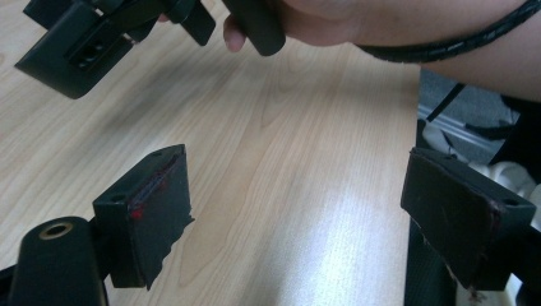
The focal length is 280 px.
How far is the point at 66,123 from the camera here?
0.663ft

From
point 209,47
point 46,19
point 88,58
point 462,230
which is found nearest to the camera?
point 462,230

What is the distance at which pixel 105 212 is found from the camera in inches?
2.51

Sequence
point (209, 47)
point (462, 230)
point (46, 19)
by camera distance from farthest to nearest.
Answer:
point (209, 47), point (46, 19), point (462, 230)

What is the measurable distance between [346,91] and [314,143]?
0.076 m

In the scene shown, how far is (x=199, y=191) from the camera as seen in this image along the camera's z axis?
0.615 feet

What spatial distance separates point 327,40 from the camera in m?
0.186

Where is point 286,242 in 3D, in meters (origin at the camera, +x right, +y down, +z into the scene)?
(0.010, 0.057, 0.177)

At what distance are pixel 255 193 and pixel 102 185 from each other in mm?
100

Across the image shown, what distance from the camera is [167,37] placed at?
27.1cm

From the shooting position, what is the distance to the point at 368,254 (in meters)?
0.181

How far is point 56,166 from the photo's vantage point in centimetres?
18.3

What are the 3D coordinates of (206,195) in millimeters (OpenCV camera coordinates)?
(-44, 29, 187)

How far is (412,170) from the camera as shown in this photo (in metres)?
0.095

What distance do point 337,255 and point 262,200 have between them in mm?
60

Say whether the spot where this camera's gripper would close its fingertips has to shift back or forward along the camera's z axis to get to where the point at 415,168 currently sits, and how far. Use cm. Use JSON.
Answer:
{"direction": "back", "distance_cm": 2.0}

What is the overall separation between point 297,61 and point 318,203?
0.153 metres

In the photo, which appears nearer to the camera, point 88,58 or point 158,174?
point 158,174

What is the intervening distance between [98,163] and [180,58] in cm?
12.3

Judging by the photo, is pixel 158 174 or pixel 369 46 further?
pixel 369 46

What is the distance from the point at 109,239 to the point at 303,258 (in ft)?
0.429

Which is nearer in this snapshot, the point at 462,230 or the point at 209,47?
the point at 462,230

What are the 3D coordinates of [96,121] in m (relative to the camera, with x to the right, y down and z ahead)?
(-0.131, -0.024, 0.206)

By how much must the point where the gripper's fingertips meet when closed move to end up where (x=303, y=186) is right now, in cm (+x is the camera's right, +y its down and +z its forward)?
(1.4, 1.7, 8.8)

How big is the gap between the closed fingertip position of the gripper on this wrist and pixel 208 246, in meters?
0.088

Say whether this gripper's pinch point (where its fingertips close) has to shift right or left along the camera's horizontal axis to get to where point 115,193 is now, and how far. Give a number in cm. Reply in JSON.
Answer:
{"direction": "left", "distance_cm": 4.8}

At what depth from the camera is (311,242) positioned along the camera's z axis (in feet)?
0.588
